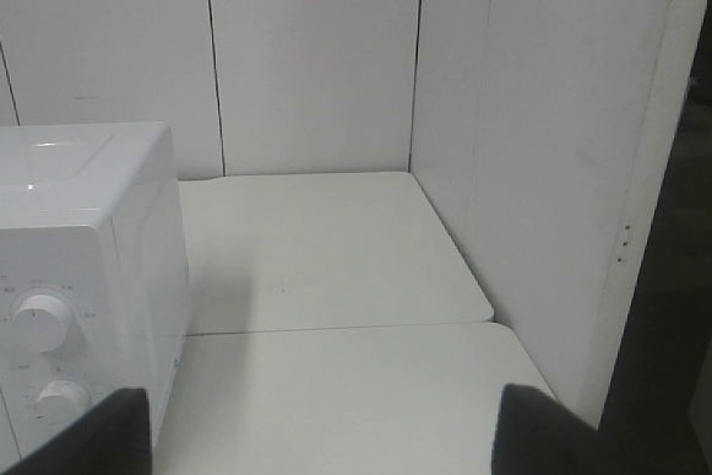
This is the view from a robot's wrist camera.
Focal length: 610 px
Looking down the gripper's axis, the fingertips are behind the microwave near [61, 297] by 29.8 centimeters.
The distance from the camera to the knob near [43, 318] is 41.8 centimeters.
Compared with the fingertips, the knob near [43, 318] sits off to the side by 18.4 centimeters to the left.
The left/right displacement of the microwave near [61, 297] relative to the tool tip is 17.6 centimeters to the left.
